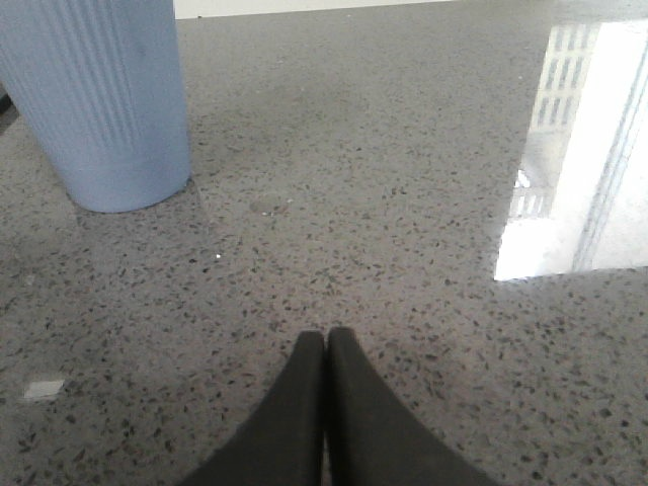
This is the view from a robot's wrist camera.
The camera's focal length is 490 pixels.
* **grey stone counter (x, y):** (385, 203)
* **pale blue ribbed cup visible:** True.
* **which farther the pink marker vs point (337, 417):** Pink marker not visible.
